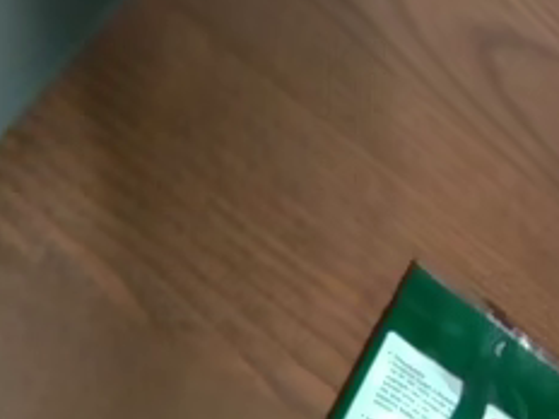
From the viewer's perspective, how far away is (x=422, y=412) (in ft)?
1.357

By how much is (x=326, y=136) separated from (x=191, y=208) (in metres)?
0.087

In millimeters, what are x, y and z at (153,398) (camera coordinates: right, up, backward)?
(-58, -87, -373)

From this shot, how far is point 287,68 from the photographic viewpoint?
0.426 meters

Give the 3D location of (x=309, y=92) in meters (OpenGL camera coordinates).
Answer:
(0.017, 0.064, -0.428)

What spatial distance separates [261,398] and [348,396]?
46mm

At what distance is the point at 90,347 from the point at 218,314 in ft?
0.205

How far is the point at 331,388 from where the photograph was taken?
406mm

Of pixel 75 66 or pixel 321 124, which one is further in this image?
pixel 321 124

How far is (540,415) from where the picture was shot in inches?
17.40

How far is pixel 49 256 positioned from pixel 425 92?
231 millimetres

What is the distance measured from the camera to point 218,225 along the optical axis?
1.304ft

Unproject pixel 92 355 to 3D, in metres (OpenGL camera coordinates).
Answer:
(-0.085, -0.066, -0.366)

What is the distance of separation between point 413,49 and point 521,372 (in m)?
0.197

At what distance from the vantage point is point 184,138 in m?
0.398

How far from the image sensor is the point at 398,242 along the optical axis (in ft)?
1.425

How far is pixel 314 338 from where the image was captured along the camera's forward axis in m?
0.407

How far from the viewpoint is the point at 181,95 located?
1.315 ft

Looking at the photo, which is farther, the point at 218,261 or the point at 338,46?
the point at 338,46

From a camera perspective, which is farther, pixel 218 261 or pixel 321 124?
pixel 321 124

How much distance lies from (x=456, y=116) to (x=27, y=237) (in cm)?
25.1
